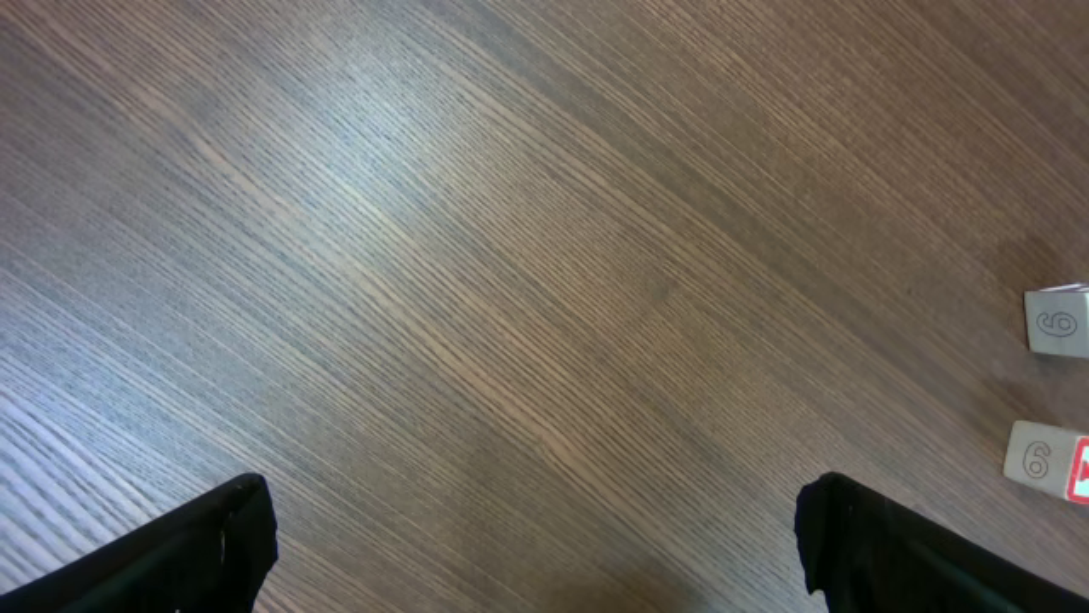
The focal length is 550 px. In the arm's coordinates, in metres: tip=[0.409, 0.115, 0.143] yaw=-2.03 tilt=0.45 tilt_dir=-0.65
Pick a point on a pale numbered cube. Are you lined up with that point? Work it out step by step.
Pale numbered cube: pixel (1057, 305)
Going straight down, the gripper lands at: (514, 378)
Gap right in the picture ≈ 0.253 m
Gap up in the picture ≈ 0.035 m
Picture right, in the arm's axes = (cos(yaw), sin(yaw)) = (cos(-2.03), sin(-2.03)) = (-0.443, -0.896)
Picture up, in the arm's axes = (-sin(yaw), cos(yaw)) = (0.896, -0.443)
Move = gap right × picture right + gap up × picture up = 0.253 × (-0.443, -0.896) + 0.035 × (0.896, -0.443) = (-0.081, -0.242) m
New position = tip + move = (0.409, 0.115) + (-0.081, -0.242) = (0.328, -0.127) m
Distance to move = √((-0.081)² + (-0.242)²) = 0.255 m
Lined up (within 0.02 m)? 0.255 ≥ 0.02, so no
